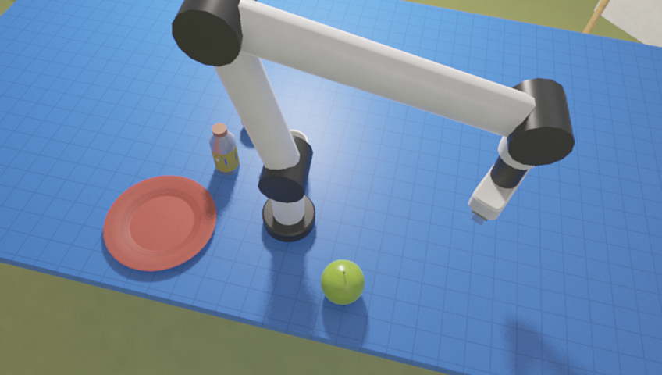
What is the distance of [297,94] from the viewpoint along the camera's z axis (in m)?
1.222

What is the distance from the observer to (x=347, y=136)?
1150mm

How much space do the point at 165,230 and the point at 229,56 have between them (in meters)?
0.511

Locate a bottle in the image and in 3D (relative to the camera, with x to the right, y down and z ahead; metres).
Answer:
[224,150], at (-0.224, -0.078, 0.995)

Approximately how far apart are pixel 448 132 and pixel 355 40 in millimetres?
621

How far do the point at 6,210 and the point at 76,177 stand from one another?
0.148 m

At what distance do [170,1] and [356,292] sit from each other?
106.1 centimetres

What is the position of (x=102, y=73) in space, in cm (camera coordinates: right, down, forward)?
(-59.6, -29.8, 123.4)

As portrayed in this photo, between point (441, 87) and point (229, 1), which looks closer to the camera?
point (229, 1)

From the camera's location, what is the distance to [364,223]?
40.04 inches

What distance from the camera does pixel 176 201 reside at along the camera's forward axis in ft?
3.352

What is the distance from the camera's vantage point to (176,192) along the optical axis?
1.031 meters

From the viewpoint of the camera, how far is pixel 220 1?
56.1 cm

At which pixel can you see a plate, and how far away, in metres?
(159, 223), 0.991 metres

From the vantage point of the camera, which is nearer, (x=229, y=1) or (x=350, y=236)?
(x=229, y=1)

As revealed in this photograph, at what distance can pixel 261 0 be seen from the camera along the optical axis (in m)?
1.433

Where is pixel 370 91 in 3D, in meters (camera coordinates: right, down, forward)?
(0.053, -0.129, 0.632)

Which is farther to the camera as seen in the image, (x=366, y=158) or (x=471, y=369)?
(x=366, y=158)

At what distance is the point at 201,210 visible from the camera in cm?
100.5
